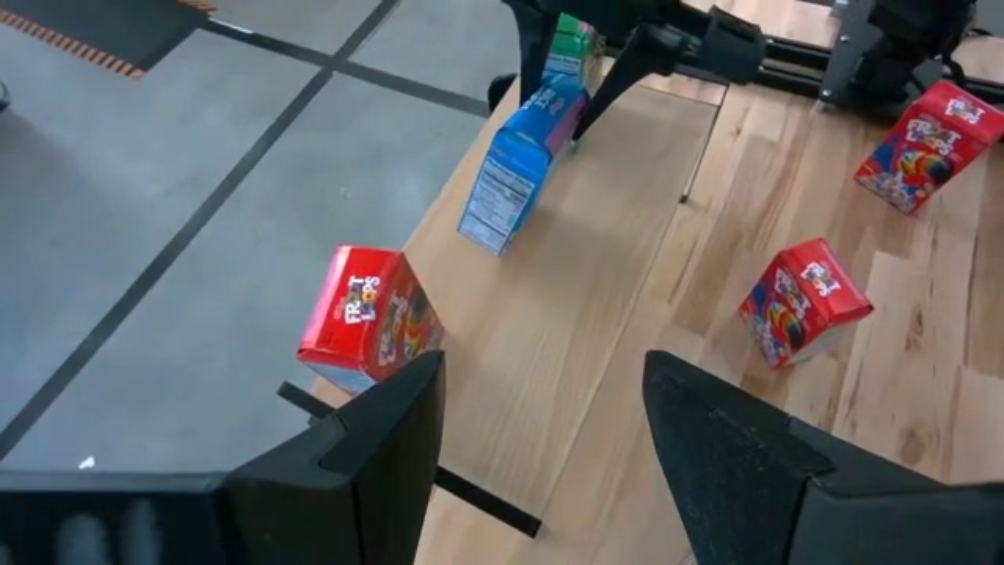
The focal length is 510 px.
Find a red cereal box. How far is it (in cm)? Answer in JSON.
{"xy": [803, 300], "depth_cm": 41.8}
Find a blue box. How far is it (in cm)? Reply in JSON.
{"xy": [531, 138], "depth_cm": 29.9}
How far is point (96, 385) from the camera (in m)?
1.54
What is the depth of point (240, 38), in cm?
225.8
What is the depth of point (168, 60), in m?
2.24
